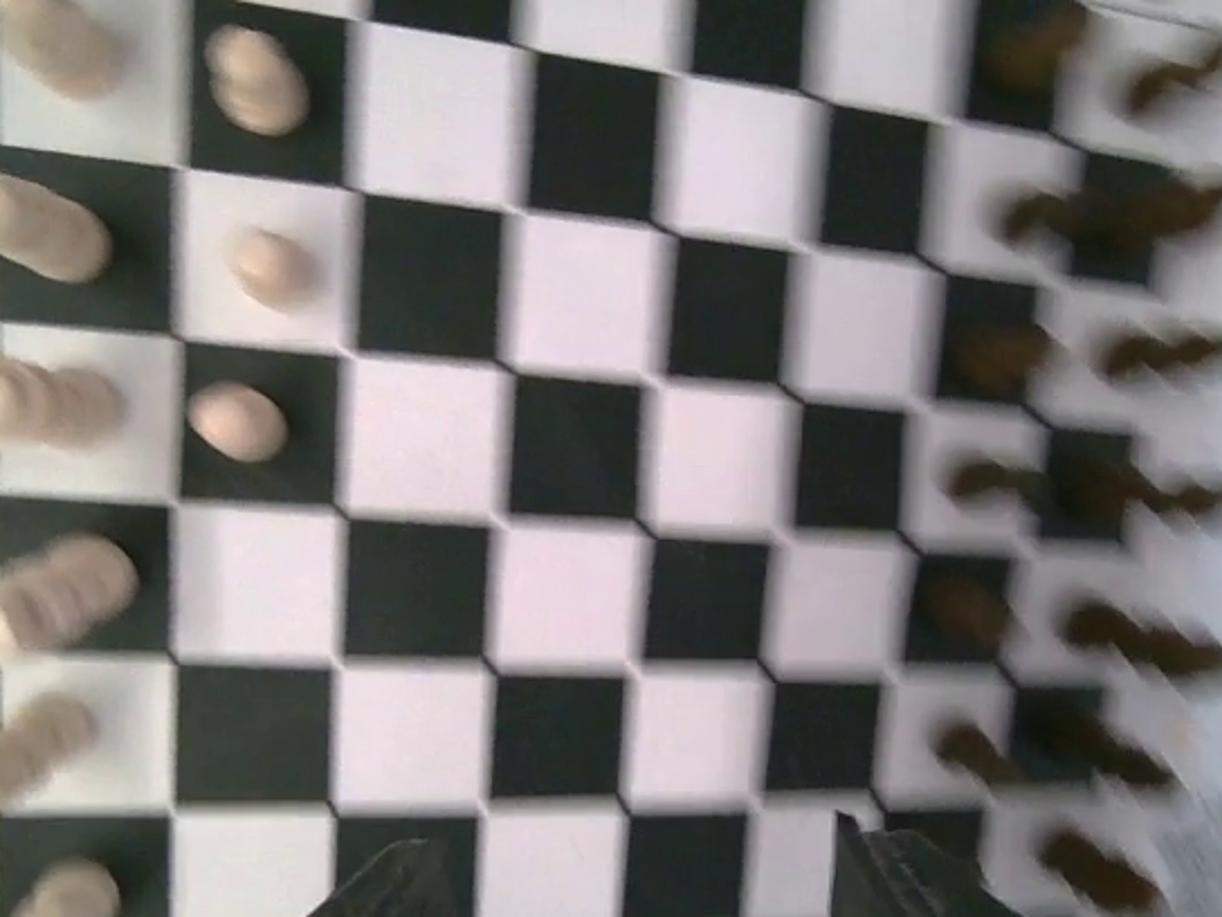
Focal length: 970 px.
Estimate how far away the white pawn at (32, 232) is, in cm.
18.0
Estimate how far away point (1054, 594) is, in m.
0.279
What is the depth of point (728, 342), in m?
0.246
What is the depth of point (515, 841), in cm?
25.0
